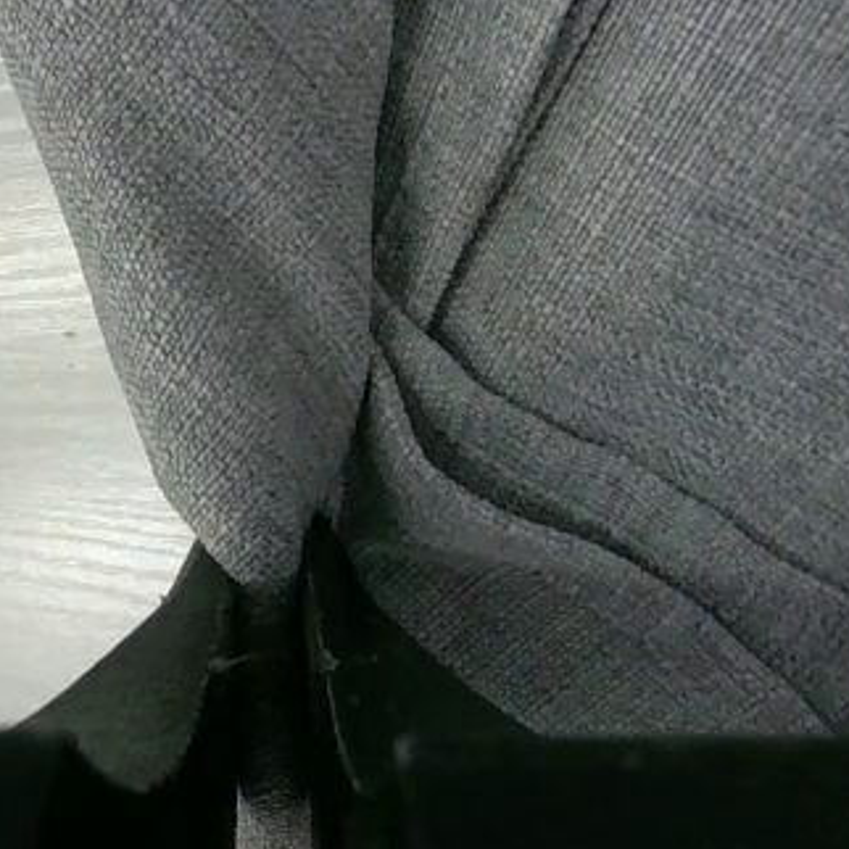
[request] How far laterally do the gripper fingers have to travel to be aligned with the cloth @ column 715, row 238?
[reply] From here, 2 in to the right.
